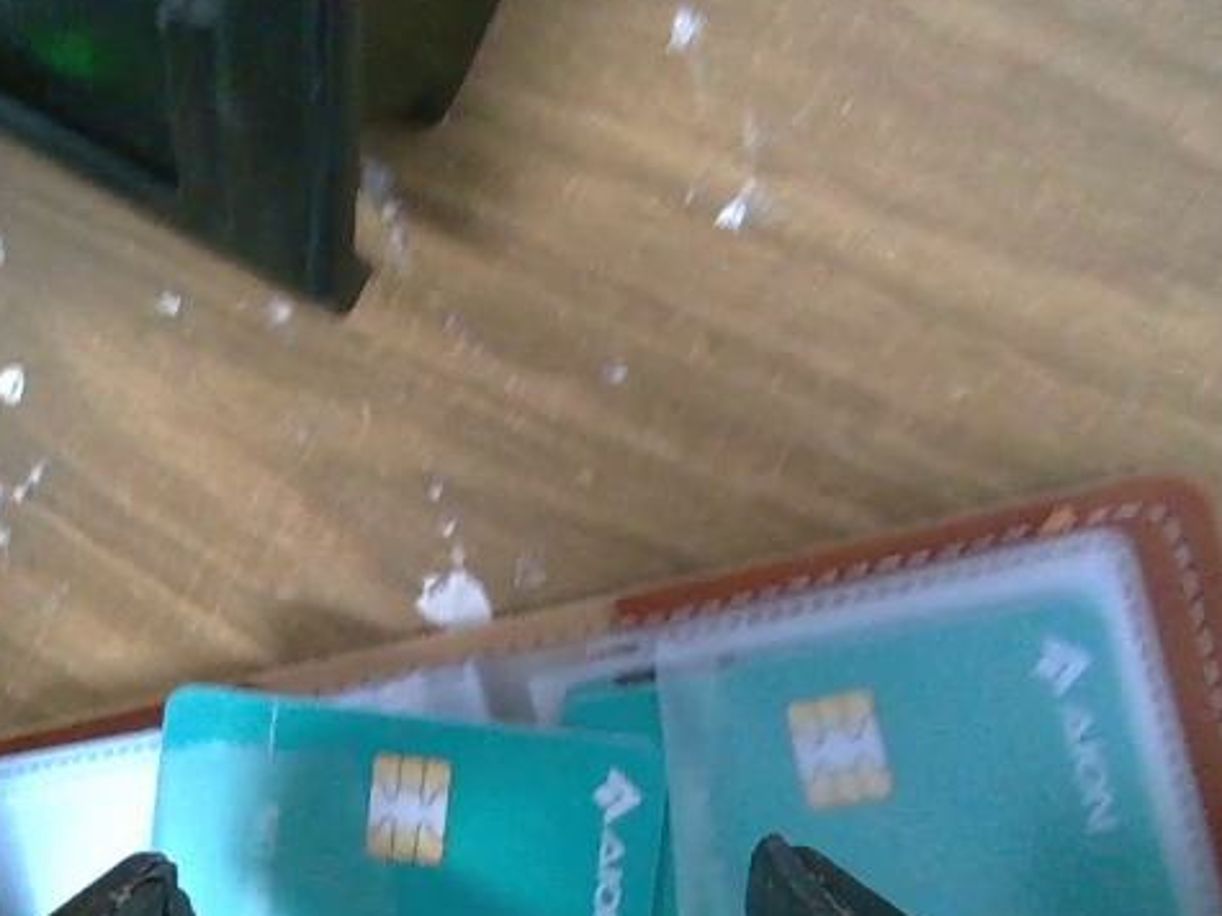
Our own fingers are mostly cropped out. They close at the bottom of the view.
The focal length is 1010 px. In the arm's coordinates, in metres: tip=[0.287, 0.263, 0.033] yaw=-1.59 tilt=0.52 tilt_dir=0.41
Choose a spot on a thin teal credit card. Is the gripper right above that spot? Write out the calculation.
Thin teal credit card: pixel (420, 894)
Going straight down, the gripper lands at: (493, 878)
Error right in the image: about -0.008 m
Error up in the image: about -0.002 m
Image right, in the arm's axes = (cos(yaw), sin(yaw)) = (cos(-1.59), sin(-1.59)) = (-0.019, -1.000)
Image up, in the arm's axes = (-sin(yaw), cos(yaw)) = (1.000, -0.019)
Move = error right * image right + error up * image up = -0.008 * (-0.019, -1.000) + (-0.002) * (1.000, -0.019) = (-0.002, 0.008) m
New position = tip + move = (0.287, 0.263) + (-0.002, 0.008) = (0.285, 0.271) m
Distance to move = sqrt((-0.002)^2 + 0.008^2) = 0.008 m
Lined up (within 0.02 m)? 0.008 < 0.02, so yes
